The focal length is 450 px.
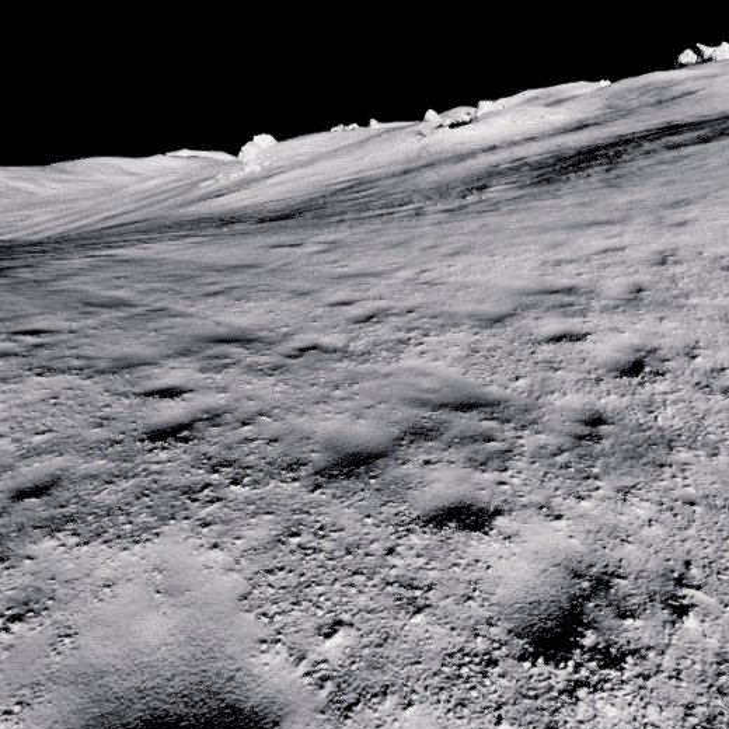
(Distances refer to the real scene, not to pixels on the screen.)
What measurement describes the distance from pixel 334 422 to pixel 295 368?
5.42 ft

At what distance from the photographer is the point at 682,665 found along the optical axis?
2883mm

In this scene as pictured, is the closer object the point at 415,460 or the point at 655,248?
the point at 415,460

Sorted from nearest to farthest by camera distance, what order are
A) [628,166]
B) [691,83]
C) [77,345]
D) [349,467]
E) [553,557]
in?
[553,557]
[349,467]
[77,345]
[628,166]
[691,83]

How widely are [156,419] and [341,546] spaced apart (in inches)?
117

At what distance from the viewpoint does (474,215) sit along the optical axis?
47.9 feet

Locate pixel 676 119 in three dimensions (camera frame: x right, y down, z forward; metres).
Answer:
(19.06, -15.05, 28.55)

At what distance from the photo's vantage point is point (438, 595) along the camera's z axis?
3.23 metres

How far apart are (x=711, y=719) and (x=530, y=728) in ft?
3.28

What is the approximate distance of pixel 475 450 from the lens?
4.72 meters

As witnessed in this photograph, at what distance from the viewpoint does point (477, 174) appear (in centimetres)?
2459

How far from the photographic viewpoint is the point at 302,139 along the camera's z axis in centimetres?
5802

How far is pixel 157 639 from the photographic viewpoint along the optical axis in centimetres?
288

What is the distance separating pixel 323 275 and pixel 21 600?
884cm

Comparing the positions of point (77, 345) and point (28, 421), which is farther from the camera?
point (77, 345)

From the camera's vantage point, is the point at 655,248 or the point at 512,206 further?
the point at 512,206

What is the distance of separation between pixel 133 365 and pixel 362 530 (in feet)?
15.4

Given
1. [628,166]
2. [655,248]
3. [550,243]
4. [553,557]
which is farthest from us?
[628,166]

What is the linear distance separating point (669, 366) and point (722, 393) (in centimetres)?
67

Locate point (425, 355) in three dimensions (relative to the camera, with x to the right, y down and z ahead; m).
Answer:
(0.90, -0.14, 6.81)

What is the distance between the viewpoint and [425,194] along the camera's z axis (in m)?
21.4

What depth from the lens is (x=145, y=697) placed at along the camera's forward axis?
259 cm

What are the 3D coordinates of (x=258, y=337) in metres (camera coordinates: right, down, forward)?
(-1.87, -0.48, 7.74)
